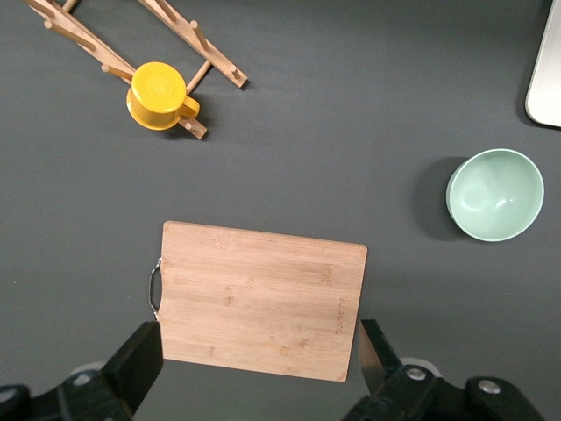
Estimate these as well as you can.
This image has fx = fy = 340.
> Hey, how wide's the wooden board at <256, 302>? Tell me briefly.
Roughly 32.3 cm.
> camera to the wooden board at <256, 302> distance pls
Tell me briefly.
56.4 cm from the camera.
